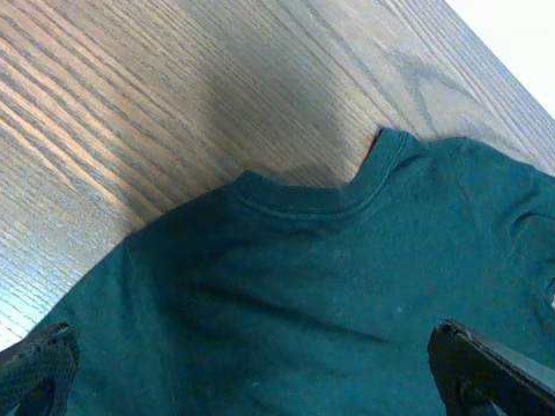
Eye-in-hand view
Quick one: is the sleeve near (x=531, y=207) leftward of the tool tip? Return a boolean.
False
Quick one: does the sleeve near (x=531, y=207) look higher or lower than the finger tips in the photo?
Higher
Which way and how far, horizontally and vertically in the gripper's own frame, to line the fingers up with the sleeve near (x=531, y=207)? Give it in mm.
269 mm to the right, 86 mm down
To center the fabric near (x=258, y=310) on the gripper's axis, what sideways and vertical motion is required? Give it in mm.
3 mm to the right, 98 mm down
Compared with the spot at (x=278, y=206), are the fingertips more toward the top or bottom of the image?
Bottom
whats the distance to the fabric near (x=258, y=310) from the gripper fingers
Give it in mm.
158 mm
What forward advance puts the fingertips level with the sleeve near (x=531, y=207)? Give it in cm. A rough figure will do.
26 cm
